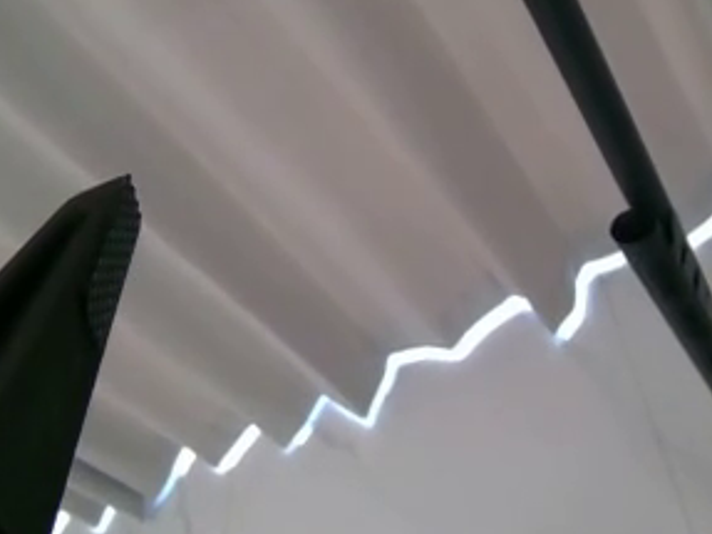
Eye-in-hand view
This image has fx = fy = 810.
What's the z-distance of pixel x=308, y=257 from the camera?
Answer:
1.31 metres
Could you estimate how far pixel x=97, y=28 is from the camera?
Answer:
1.02 metres
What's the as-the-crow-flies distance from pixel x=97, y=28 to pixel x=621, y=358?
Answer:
0.89 metres
